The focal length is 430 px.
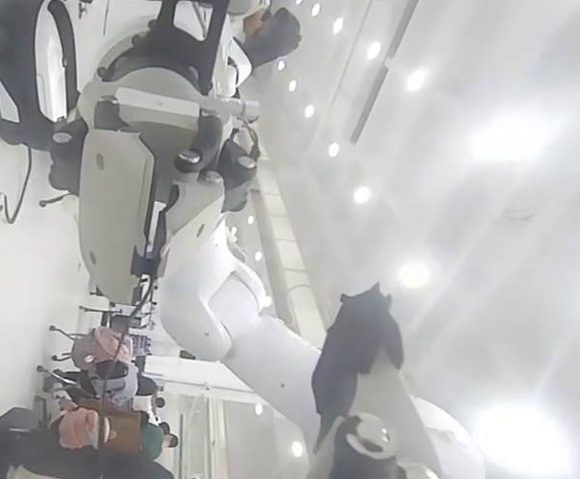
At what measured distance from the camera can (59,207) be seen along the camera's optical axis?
10.621ft

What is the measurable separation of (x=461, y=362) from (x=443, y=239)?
1.274 m

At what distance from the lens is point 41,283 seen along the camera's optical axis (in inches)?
116.12

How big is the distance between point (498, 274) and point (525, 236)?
1.311ft

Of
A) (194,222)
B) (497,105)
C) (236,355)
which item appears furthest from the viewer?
(497,105)

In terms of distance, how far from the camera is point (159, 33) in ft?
0.750

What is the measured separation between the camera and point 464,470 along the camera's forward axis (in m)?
0.511

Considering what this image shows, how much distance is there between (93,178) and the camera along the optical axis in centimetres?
13.9

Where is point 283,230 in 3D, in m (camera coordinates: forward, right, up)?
(6.858, -0.192, 0.103)

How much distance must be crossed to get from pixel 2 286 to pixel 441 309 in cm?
447.6

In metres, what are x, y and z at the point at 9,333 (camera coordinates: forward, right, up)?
(2.379, -1.803, -0.604)

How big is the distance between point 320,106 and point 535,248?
347.3 centimetres

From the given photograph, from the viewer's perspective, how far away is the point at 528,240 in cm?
476.6

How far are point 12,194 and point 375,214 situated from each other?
4533 mm

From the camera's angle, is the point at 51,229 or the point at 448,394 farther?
the point at 448,394

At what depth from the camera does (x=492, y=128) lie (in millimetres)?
5057

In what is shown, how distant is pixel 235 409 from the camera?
5.633 m

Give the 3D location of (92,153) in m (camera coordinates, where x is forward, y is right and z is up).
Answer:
(0.136, -0.065, 0.029)

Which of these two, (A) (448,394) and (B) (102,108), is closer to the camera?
(B) (102,108)

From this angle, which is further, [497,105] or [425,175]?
[425,175]

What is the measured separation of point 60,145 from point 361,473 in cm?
14.8

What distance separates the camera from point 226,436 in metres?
5.408

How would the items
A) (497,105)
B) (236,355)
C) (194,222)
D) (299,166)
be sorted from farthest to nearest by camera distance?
(299,166), (497,105), (236,355), (194,222)
